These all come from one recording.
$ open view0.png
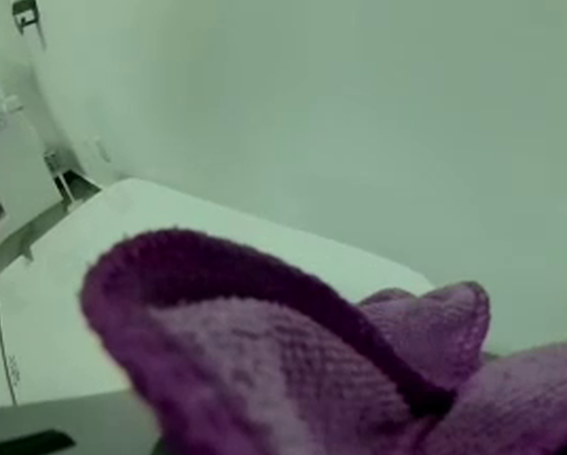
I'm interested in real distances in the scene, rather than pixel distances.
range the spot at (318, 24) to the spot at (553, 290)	43.5 centimetres.
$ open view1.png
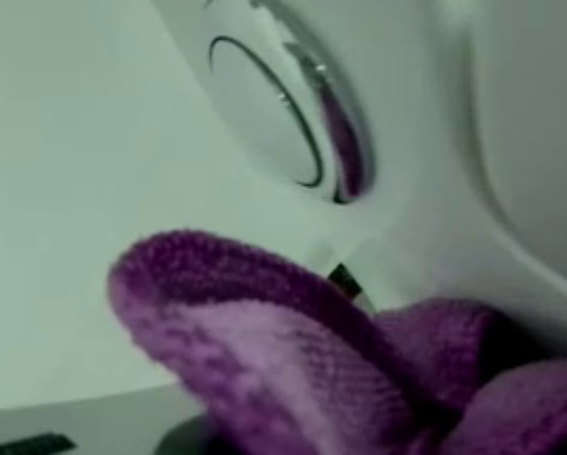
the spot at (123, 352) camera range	39.8 centimetres.
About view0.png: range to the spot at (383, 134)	35.2 centimetres.
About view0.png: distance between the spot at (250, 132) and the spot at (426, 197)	31.6 centimetres.
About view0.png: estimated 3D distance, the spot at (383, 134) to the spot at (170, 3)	44.7 centimetres.
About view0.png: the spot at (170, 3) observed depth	49.1 centimetres.
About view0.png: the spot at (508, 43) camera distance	19.7 centimetres.
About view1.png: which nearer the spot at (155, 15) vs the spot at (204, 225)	The spot at (155, 15).
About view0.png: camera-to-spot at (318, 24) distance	32.3 centimetres.
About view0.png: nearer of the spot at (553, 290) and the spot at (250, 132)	The spot at (553, 290).
